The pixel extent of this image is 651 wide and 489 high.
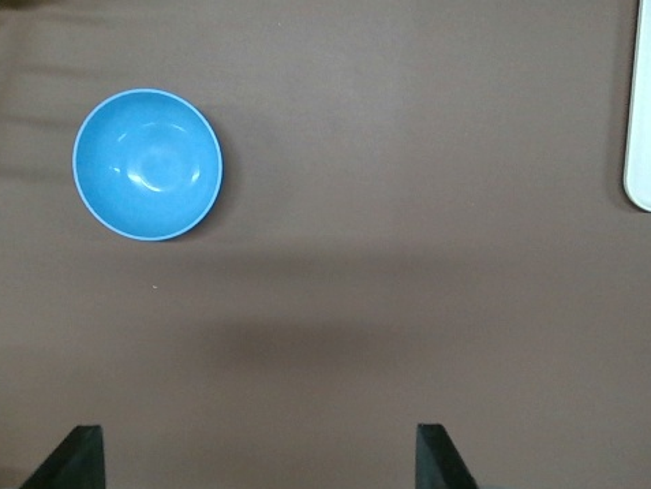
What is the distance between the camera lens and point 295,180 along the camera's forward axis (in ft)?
1.71

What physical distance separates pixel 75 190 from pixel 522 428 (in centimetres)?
52.2

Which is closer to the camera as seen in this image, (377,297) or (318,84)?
(318,84)

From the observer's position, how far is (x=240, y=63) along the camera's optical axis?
0.50 metres

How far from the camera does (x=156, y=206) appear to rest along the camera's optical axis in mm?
504

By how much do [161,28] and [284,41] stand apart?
118mm

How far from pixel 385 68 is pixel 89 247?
343mm

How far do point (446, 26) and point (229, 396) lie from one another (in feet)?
1.40

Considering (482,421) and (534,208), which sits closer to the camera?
(534,208)

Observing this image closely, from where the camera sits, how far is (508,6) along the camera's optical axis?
1.642 ft

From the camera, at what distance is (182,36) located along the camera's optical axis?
493 millimetres

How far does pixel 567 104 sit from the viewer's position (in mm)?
517

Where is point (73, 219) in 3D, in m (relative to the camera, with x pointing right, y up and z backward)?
(-0.255, 0.026, -0.518)

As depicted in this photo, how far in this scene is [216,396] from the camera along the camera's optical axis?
21.77 inches

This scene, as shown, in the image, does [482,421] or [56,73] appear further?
[482,421]

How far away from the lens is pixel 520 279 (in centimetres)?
54.4

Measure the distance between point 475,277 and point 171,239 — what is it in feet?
1.01

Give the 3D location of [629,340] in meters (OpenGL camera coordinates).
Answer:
(0.312, -0.099, -0.559)

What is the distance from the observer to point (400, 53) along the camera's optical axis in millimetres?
504

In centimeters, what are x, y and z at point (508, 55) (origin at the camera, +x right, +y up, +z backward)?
(17.3, 18.0, -50.8)

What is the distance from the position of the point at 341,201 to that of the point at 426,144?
99 mm
